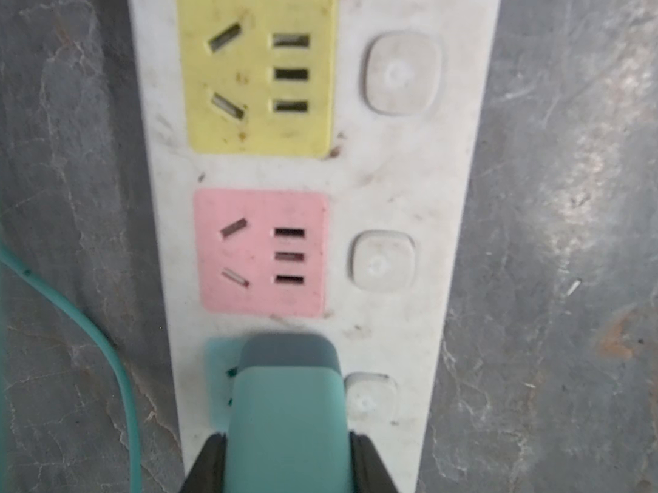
Input: For alignment with the teal plug, how much vertical motion in the tool frame does the gripper need? Report lengths in m.
Output: up by 0.013 meters
Input: Determine the left-right offset of the pink socket from the fingertips. Report lengths in m.
Output: left by 0.008 meters
Input: From the gripper's perspective, how far above or below its aim is the pink socket?
(A) down by 0.033 meters
(B) up by 0.033 meters
Output: (B)
Input: What depth does the camera see the teal plug at?
(A) 0.021 meters
(B) 0.183 meters
(C) 0.044 meters
(D) 0.090 meters
Output: (D)
Input: How far are the pincers' tips from the white power strip?
(A) 0.044 meters
(B) 0.103 meters
(C) 0.029 meters
(D) 0.067 meters
Output: (D)
